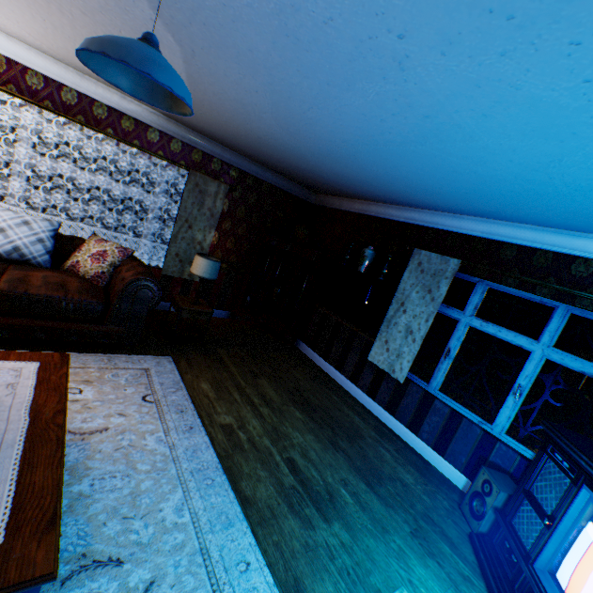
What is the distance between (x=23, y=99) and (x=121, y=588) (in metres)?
5.22

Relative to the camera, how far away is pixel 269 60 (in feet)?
6.73

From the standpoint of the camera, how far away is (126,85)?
153cm

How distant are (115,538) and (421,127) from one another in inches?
135

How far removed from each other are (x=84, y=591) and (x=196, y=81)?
383 cm

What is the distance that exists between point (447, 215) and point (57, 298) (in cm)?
502

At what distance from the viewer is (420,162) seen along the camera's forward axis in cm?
283

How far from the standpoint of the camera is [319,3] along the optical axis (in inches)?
55.7

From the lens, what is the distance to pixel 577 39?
115cm

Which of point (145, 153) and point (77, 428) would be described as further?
point (145, 153)

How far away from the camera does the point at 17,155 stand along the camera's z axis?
405cm

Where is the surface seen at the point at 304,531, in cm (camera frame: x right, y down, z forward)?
(6, 188, 241)

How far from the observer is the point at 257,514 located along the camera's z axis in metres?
2.41

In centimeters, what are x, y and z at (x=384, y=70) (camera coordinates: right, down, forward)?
(51, -129, 173)

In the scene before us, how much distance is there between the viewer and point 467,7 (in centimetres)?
118

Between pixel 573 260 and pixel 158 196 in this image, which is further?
pixel 158 196

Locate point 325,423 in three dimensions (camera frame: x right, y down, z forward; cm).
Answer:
(39, 169, 402)

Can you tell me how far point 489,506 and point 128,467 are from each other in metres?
3.37

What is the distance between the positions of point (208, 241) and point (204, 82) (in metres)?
3.14

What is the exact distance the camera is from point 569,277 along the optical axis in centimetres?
324

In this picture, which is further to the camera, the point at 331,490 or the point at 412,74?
the point at 331,490

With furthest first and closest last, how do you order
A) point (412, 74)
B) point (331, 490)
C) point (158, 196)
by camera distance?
point (158, 196)
point (331, 490)
point (412, 74)

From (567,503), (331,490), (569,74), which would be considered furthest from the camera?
(331,490)
